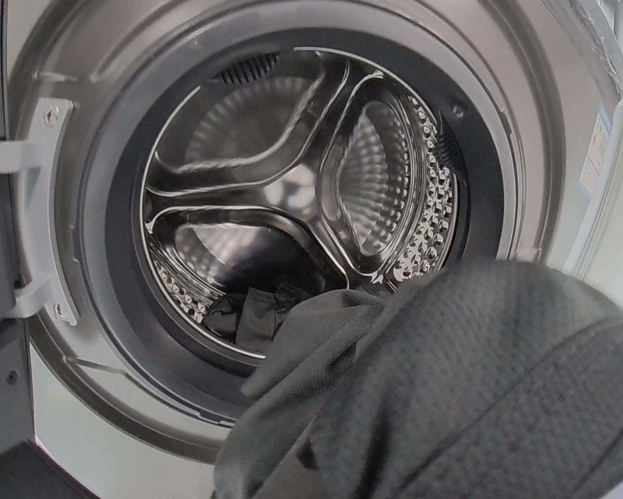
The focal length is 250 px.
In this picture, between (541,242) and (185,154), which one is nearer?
(541,242)

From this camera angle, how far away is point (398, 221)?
493mm

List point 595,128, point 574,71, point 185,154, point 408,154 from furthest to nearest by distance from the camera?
point 408,154 → point 185,154 → point 595,128 → point 574,71

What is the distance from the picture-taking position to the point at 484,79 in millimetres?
123

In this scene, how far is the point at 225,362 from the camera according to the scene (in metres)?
0.237

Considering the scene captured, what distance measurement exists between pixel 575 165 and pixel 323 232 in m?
0.386

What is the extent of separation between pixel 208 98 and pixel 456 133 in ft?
1.169

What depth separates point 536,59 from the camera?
11.4 cm

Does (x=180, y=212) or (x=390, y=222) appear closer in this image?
(x=180, y=212)

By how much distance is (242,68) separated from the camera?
14.5 centimetres

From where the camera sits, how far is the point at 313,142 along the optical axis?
388 millimetres

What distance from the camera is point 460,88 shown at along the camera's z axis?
12.2cm

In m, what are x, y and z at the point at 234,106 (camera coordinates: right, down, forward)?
(-0.127, -0.216, 0.362)

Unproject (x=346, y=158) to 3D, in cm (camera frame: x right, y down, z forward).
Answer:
(5.7, -15.6, 42.0)

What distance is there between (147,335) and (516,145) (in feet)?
1.026

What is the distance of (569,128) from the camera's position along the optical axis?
0.142 m

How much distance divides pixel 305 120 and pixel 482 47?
0.298 metres

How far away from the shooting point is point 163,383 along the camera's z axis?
0.165 metres

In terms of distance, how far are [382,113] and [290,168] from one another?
7.82 inches

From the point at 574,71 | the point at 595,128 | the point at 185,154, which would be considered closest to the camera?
the point at 574,71

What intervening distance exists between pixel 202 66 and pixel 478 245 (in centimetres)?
25.2

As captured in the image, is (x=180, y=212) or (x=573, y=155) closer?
(x=573, y=155)

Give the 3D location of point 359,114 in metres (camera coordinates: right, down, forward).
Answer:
(0.075, -0.234, 0.399)
